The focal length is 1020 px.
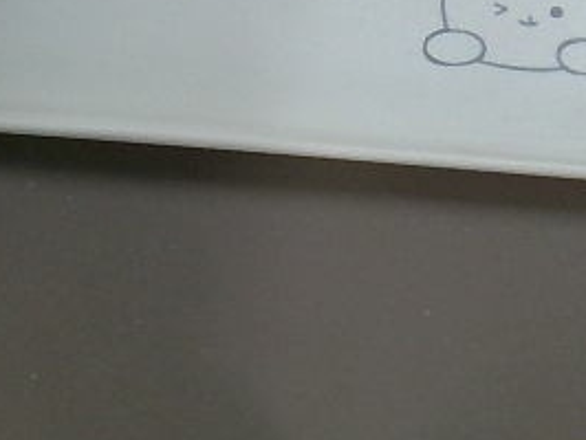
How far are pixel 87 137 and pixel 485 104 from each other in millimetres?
124

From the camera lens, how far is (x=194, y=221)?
0.315m

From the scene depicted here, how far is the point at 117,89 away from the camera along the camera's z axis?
0.323 metres

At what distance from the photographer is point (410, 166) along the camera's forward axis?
0.319m

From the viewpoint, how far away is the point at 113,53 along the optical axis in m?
0.326

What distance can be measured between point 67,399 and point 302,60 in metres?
0.128

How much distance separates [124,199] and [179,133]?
0.088 ft

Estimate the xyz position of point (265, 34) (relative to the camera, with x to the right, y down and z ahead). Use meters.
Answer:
(-0.009, -0.059, 0.327)

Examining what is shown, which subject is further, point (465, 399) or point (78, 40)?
point (78, 40)

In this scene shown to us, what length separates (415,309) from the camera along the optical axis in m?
0.310

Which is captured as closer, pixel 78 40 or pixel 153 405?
pixel 153 405

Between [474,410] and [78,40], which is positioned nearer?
[474,410]

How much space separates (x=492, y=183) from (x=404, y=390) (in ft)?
0.229

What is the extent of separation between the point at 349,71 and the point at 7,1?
4.39 inches

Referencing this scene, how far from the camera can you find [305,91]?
32.3 cm

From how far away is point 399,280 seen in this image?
0.312 m

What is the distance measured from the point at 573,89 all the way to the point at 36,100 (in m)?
0.168

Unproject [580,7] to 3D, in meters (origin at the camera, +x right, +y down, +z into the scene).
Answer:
(0.090, -0.066, 0.330)

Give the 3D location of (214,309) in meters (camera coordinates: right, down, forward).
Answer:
(-0.024, 0.027, 0.309)

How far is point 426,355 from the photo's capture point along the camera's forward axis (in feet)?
1.006

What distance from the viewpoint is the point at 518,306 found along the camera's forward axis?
31.0 centimetres
